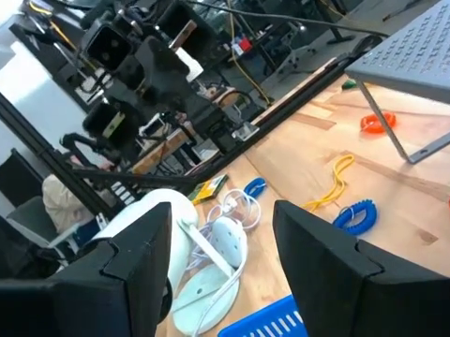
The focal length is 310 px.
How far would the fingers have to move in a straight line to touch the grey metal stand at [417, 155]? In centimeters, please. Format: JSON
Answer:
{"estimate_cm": 34.3}
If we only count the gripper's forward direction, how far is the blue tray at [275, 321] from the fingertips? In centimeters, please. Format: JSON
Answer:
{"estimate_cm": 9.3}
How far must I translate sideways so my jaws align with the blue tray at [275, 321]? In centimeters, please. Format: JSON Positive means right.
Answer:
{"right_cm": 5.0}
